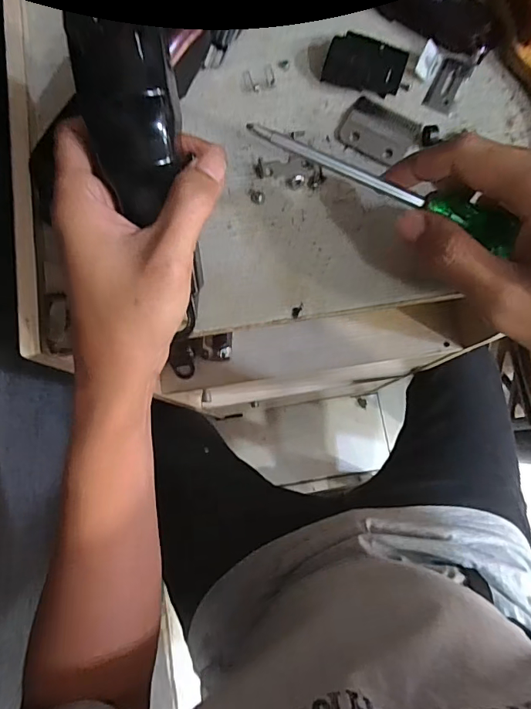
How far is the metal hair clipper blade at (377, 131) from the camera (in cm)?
30.0
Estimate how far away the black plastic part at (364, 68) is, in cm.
30.3
